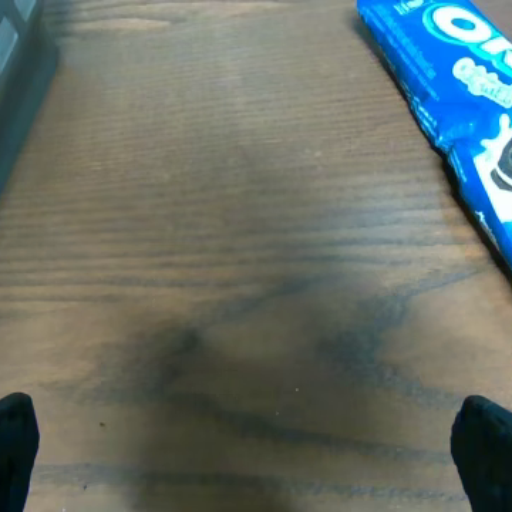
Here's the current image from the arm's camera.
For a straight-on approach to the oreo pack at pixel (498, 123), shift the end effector 4.3 inches right and 1.5 inches up.
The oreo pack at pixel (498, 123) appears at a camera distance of 7.6 inches.
